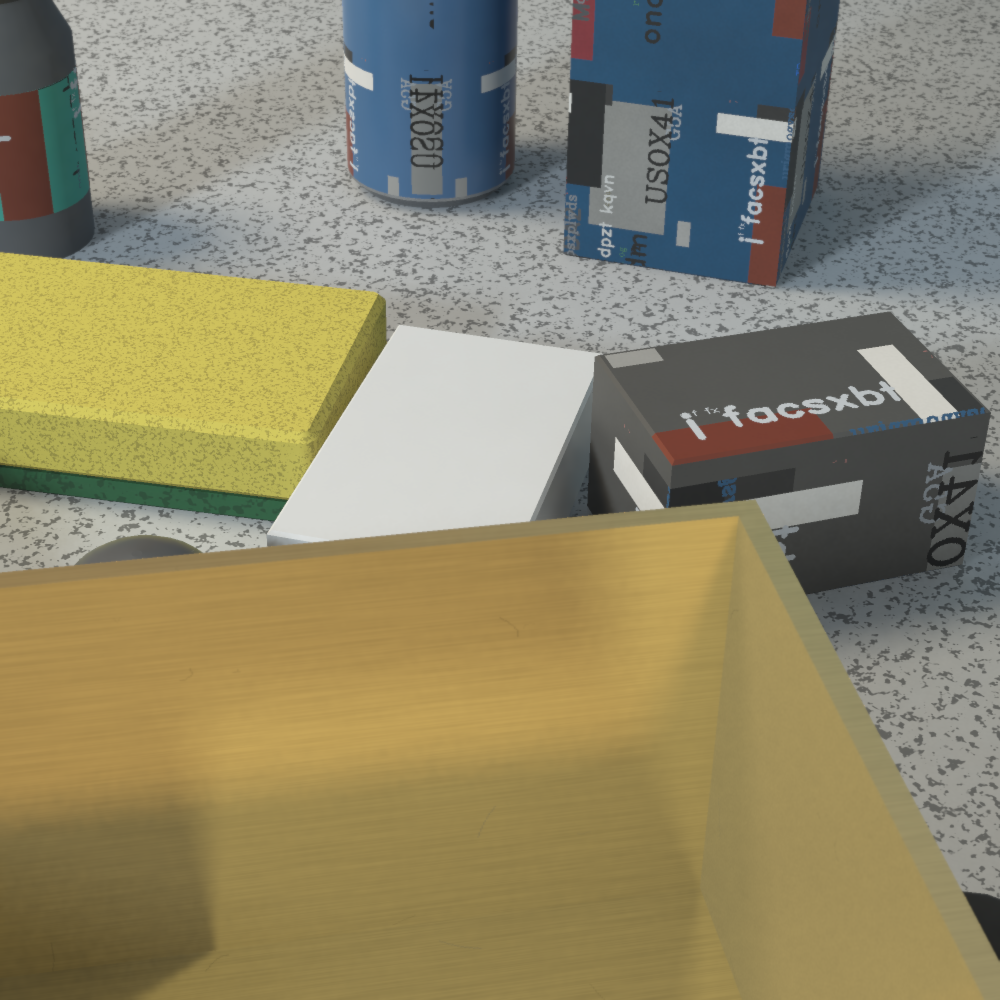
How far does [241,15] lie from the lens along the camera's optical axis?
72.8cm

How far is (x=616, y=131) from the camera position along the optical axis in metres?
0.541

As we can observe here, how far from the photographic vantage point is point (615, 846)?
343 mm

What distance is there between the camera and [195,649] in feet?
0.985

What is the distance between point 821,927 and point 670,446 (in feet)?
0.465

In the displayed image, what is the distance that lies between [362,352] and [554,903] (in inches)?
6.81

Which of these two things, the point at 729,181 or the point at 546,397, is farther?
the point at 729,181

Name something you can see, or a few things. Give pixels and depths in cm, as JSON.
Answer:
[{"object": "box", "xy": [799, 442], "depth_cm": 40.6}]

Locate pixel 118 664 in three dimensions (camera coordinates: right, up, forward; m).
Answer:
(-0.060, -0.026, 0.299)

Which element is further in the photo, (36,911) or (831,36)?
(831,36)

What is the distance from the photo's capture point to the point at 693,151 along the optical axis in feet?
1.761

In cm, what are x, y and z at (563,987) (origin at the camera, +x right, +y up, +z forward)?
(1.1, -8.5, 33.3)

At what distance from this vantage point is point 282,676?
307 mm

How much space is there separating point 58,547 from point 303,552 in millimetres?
163

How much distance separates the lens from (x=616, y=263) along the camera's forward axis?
1.851 ft

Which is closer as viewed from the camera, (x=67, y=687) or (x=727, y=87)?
(x=67, y=687)

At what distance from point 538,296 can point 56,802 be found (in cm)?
27.1

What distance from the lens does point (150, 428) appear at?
0.443 meters
